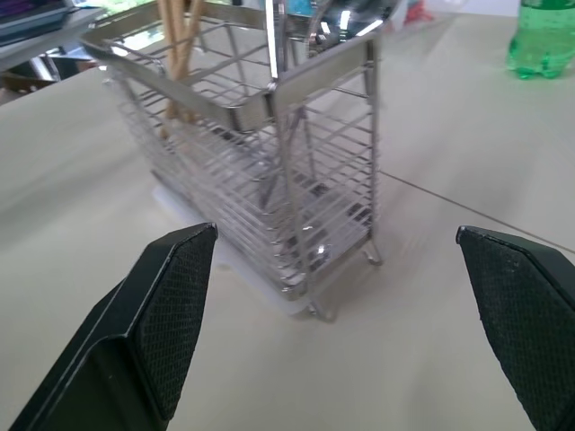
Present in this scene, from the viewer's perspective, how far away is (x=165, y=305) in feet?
0.22

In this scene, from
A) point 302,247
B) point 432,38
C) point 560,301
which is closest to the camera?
point 560,301

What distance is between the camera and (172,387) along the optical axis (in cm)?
6.9

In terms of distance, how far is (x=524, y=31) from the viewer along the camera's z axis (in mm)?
353

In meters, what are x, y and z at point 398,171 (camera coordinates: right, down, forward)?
(0.097, -0.037, 0.298)

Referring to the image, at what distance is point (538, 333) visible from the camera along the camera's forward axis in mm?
67

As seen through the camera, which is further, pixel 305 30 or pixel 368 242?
pixel 368 242

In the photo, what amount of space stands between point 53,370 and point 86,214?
1.049 feet

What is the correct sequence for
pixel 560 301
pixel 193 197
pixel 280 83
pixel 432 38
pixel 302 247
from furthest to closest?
pixel 432 38
pixel 193 197
pixel 302 247
pixel 280 83
pixel 560 301

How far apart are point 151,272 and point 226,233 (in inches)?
7.00

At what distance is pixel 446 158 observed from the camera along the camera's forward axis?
302 millimetres

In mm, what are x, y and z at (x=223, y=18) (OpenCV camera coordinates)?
(-39, -128, 229)

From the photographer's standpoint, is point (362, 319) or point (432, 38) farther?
point (432, 38)

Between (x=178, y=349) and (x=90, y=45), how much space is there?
0.23 metres

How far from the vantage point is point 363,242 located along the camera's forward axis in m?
0.23

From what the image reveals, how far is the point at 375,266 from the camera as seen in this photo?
0.23 metres

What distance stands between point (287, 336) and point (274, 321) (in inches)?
0.53

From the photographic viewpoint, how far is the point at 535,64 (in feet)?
1.22

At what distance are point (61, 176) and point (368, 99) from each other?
0.36 meters

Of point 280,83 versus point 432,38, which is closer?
point 280,83

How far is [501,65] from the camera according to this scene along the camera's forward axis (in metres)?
0.41

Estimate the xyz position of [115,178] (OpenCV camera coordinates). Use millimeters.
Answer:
(-176, -39, 371)

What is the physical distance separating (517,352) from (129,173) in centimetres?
37.3
